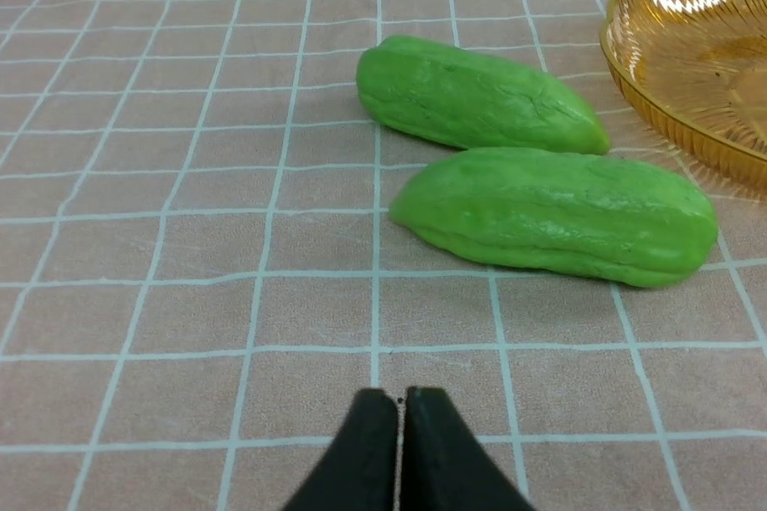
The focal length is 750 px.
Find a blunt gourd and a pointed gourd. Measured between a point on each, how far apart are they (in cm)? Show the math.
Blunt gourd: at (555, 217), depth ≈ 28.0 cm
Pointed gourd: at (475, 95), depth ≈ 34.0 cm
Offset across the image ≈ 6.2 cm
Depth offset = 34.0 − 28.0 = 6.0 cm
Total distance = √(offset across the image² + depth offset²) = √(6.2² + 6.0²) = 8.6 cm
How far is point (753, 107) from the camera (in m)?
0.392
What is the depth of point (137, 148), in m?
0.383
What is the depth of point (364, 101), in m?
0.382
